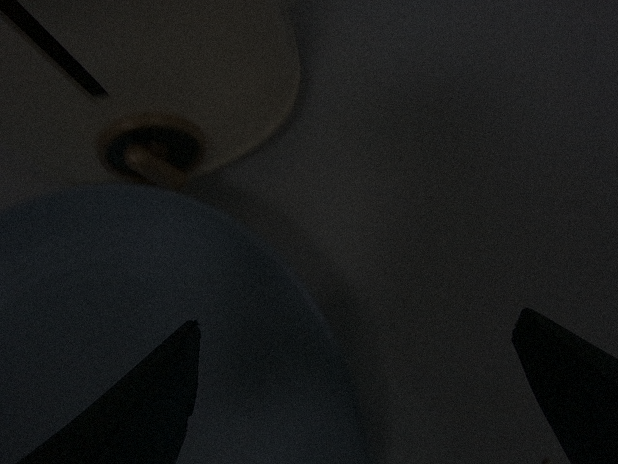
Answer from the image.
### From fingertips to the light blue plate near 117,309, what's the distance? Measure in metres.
0.118

